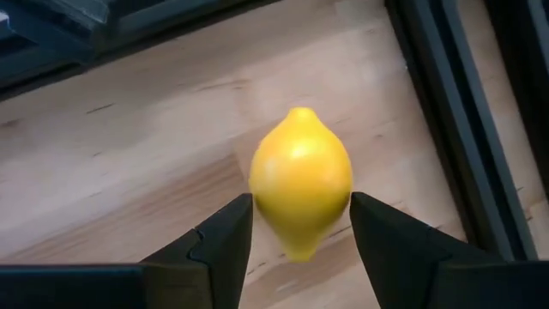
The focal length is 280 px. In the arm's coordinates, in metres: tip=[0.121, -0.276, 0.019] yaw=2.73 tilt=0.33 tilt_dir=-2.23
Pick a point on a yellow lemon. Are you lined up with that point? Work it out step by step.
Yellow lemon: pixel (300, 175)
Spot straight below the gripper: (306, 201)
Offset right in the image ≈ -0.003 m
Offset up in the image ≈ 0.010 m
Image right, in the arm's axes = (cos(yaw), sin(yaw)) = (cos(2.73), sin(2.73)) = (-0.916, 0.400)
Image up, in the arm's axes = (-sin(yaw), cos(yaw)) = (-0.400, -0.916)
Move = offset right × image right + offset up × image up = -0.003 × (-0.916, 0.400) + 0.010 × (-0.400, -0.916) = (-0.001, -0.010) m
Goal = tip + move = (0.121, -0.276) + (-0.001, -0.010) = (0.120, -0.286) m
Distance to move = √((-0.001)² + (-0.010)²) = 0.010 m
Lined up (within 0.02 m)? 0.010 < 0.02, so yes
